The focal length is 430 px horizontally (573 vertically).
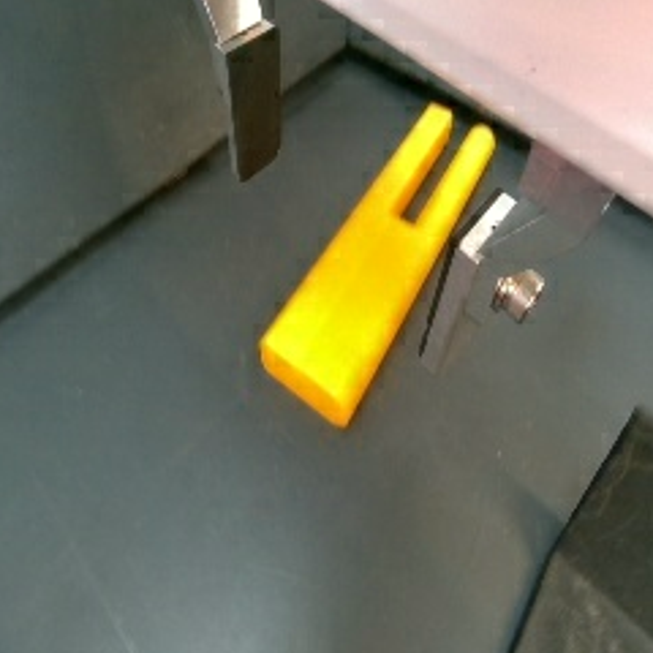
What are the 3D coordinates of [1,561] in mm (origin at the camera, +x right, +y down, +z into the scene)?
(-106, 58, 134)

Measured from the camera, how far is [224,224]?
0.21m

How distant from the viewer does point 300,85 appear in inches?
10.48

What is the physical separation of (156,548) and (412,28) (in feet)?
0.44

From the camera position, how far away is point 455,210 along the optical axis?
0.20m

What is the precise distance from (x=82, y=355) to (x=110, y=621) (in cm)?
8.3

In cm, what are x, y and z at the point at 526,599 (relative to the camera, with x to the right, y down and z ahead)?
(6.2, 6.3, 13.3)

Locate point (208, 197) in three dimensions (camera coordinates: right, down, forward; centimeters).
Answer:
(-6.2, -5.1, 22.1)

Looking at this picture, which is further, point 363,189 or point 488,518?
point 363,189

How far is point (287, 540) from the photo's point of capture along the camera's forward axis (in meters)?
0.14

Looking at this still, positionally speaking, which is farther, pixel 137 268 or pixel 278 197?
pixel 278 197

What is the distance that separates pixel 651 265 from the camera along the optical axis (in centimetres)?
20.1

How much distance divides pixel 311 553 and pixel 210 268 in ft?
0.35

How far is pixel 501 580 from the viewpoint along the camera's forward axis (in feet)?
0.44

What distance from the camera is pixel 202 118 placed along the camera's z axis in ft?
0.74

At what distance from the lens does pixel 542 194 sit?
0.300 ft

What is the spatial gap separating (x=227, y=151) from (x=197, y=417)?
129 millimetres

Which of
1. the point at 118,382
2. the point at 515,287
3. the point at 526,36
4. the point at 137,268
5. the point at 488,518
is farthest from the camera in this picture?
the point at 137,268

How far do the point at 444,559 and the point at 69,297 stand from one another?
17.5 centimetres

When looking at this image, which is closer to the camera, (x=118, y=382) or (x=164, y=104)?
(x=118, y=382)

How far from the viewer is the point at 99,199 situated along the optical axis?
0.646ft

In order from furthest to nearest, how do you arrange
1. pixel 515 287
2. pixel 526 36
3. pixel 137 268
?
pixel 137 268 > pixel 515 287 > pixel 526 36
